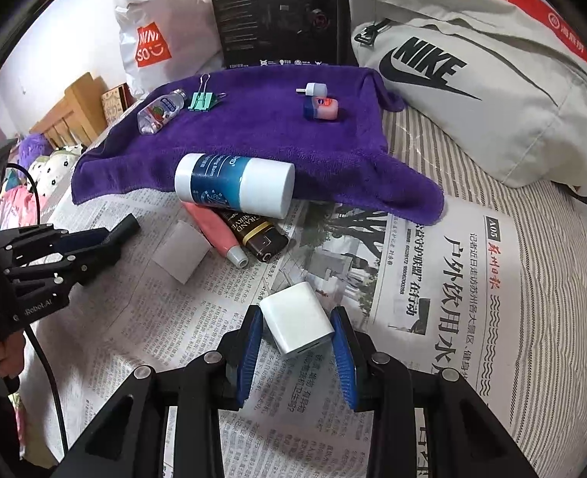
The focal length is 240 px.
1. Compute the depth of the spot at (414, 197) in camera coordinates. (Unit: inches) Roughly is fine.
5
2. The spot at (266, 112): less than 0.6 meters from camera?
yes
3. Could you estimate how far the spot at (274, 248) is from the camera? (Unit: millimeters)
145
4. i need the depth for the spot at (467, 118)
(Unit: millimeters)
167
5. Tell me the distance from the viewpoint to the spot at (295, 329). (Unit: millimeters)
99
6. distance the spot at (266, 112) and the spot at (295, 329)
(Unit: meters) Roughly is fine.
0.23
